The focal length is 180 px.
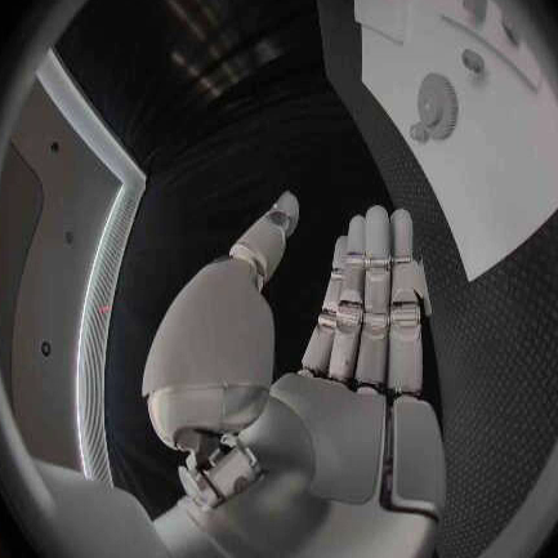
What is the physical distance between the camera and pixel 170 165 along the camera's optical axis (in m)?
1.35

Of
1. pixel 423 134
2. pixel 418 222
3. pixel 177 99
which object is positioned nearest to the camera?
pixel 423 134

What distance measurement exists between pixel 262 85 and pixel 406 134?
153.0 centimetres

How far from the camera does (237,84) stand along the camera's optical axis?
109.0 cm

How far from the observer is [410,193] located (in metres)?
0.22

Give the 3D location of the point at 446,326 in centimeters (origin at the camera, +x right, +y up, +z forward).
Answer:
(24.3, -5.8, 18.3)

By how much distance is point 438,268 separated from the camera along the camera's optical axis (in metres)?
0.19

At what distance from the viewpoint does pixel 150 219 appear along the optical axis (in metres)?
1.27

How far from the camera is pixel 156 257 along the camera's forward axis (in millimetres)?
1131

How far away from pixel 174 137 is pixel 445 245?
1822mm

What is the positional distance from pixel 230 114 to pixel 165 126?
55.2 cm

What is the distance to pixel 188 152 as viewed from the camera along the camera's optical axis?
1302 millimetres

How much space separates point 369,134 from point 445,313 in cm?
31.9

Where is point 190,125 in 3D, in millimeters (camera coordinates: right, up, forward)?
(-788, 1048, 1208)

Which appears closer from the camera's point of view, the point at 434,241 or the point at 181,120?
the point at 434,241

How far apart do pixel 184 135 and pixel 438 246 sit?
180.2 cm

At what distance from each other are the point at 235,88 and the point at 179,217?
95.8 centimetres

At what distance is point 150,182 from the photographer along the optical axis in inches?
54.42

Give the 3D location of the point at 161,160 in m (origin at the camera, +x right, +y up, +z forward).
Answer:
(-1.111, 0.871, 1.314)

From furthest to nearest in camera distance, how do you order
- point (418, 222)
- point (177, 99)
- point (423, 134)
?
point (177, 99)
point (418, 222)
point (423, 134)

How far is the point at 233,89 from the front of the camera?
1115 mm

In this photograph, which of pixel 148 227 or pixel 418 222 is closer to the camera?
pixel 418 222

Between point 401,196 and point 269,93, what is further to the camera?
point 269,93
